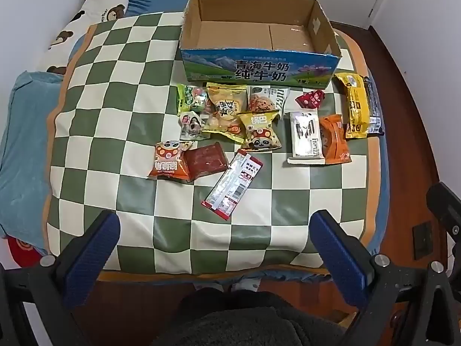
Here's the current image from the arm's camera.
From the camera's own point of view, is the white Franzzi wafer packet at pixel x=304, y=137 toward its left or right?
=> right
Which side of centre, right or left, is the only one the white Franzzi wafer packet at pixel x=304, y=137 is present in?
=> right
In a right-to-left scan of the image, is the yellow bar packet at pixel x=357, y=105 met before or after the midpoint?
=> before
